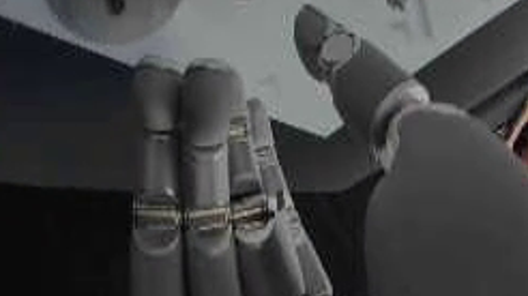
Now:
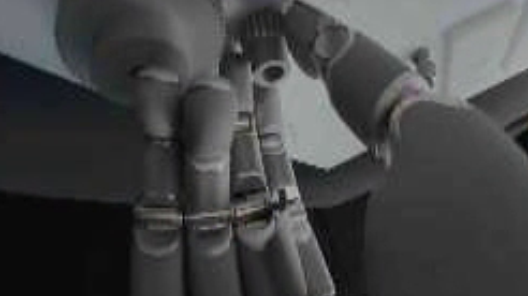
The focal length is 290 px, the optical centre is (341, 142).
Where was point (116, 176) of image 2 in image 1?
[114, 158]
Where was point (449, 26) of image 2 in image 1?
out of view
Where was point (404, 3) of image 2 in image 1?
out of view
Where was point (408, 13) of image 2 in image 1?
out of view
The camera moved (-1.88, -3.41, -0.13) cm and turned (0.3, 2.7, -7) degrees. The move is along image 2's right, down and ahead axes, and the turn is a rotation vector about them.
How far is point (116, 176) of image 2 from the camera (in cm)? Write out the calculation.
Match in image 1: (114, 158)
Lens distortion: too large to triangulate
Depth: about 18.8 cm
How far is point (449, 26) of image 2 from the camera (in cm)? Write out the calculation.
Match in image 1: out of view, so can't triangulate
Depth: about 16.4 cm
